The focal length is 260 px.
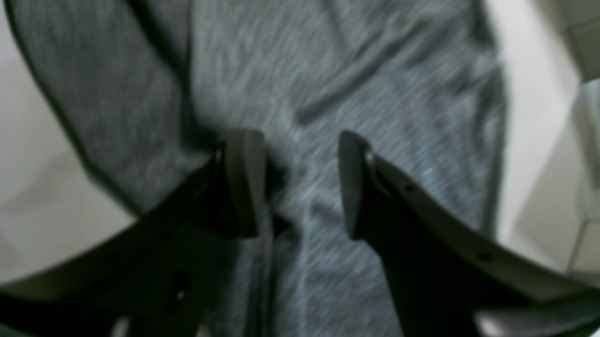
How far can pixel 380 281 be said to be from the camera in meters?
0.204

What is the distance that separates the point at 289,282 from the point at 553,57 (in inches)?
20.37

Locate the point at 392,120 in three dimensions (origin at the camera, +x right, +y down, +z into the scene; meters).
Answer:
(0.079, -0.042, 0.223)

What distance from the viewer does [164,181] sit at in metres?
0.135

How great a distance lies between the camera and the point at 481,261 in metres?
0.052

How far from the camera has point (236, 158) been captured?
0.276 ft

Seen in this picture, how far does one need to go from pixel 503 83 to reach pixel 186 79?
31.1cm

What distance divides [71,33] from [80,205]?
0.270 ft

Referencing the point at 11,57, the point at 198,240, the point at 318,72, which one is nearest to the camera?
the point at 198,240

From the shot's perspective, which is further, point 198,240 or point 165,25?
point 165,25

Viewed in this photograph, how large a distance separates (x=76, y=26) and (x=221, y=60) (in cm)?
6.7

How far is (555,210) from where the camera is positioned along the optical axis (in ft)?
1.155

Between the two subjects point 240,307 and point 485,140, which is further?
point 485,140

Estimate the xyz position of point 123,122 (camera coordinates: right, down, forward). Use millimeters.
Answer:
(-89, -23, 128)

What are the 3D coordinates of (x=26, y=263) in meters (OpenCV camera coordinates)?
(-0.127, 0.044, 0.116)

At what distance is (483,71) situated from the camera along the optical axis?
0.257 m

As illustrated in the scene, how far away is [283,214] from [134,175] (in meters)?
0.084

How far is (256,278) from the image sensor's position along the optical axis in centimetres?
15.4

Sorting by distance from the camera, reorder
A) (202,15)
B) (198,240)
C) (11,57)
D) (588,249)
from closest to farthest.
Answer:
(198,240), (11,57), (202,15), (588,249)

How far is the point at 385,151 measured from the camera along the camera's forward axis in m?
0.216

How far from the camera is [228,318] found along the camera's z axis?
0.148 meters

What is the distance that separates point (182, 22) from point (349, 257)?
0.190 metres

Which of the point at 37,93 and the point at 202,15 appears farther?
the point at 202,15
